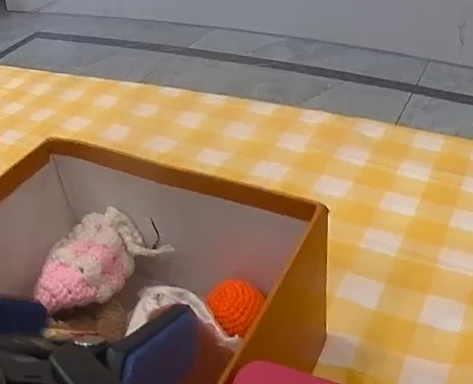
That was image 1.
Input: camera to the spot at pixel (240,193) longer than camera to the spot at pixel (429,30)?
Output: no
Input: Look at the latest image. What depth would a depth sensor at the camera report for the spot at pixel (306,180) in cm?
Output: about 49.3cm
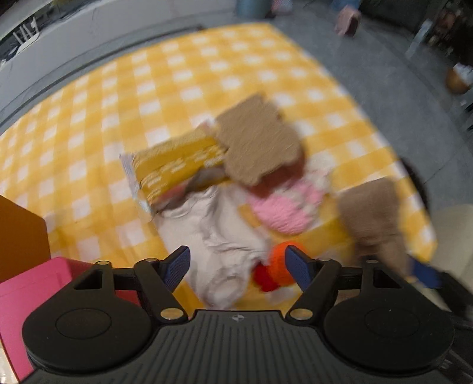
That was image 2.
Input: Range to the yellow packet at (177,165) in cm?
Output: about 20.0cm
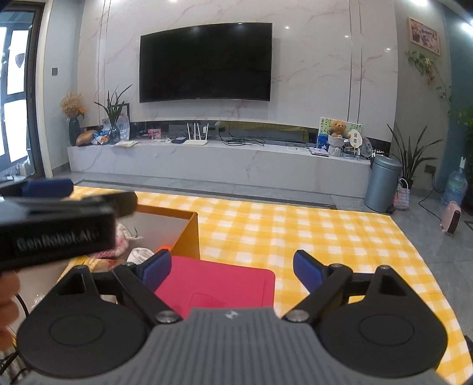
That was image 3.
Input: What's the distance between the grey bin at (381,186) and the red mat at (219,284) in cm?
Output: about 164.4cm
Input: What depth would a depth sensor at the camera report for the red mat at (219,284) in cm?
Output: about 20.3cm
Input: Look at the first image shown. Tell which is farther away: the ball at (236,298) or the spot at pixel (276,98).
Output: the spot at pixel (276,98)
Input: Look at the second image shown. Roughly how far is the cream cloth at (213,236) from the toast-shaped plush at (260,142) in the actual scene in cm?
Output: about 9.4cm
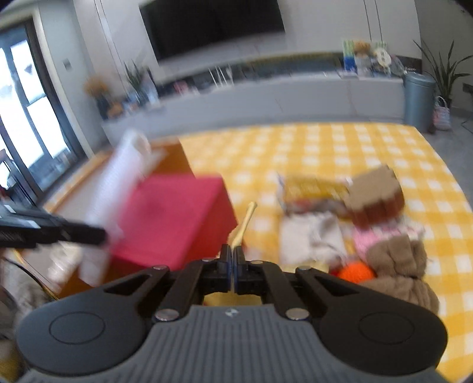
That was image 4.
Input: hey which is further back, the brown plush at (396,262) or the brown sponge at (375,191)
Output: the brown sponge
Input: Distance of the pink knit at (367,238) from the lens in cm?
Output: about 22.3cm
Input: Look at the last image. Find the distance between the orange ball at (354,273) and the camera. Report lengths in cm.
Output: about 18.1cm
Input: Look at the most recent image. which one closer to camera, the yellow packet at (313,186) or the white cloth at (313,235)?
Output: the white cloth
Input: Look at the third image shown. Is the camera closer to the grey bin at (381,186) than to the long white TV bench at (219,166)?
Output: yes
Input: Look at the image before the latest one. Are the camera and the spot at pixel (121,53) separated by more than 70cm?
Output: yes
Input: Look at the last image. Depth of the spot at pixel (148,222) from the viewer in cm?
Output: about 20.3cm
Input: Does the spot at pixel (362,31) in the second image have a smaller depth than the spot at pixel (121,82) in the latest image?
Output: yes
